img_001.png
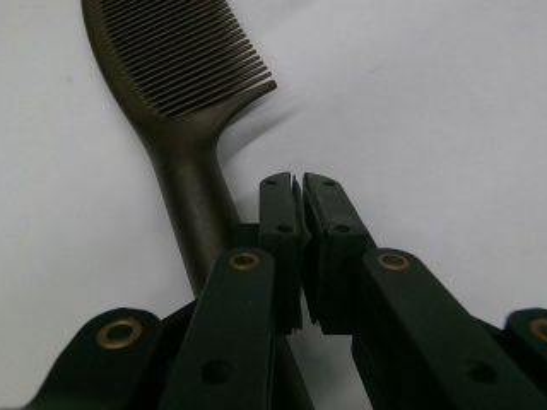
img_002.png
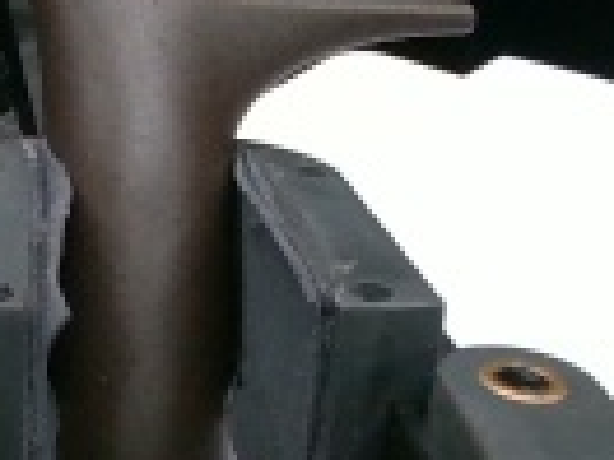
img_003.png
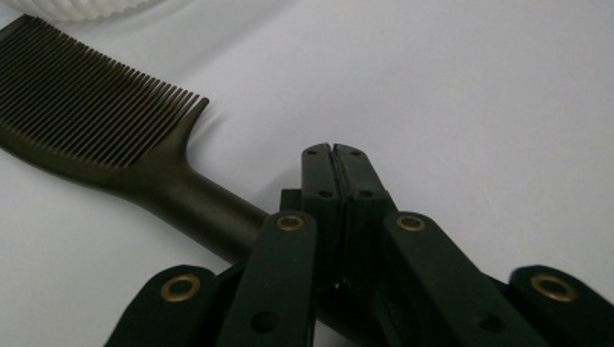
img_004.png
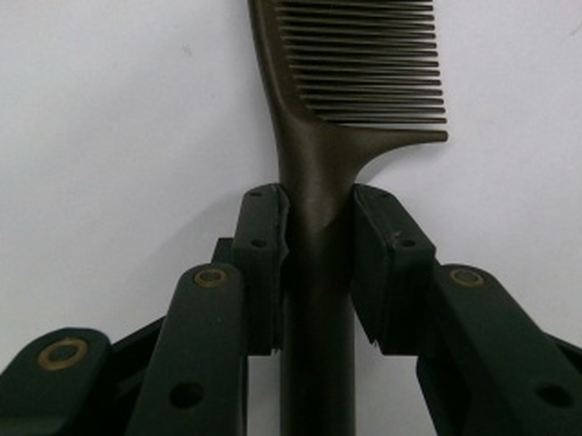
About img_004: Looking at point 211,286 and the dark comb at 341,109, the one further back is the dark comb at 341,109.
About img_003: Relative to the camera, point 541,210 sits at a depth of 11.6 cm.
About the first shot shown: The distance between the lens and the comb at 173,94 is 10.7 cm.
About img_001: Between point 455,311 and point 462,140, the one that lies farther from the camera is point 462,140.
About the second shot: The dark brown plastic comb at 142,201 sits 9.9 cm from the camera.
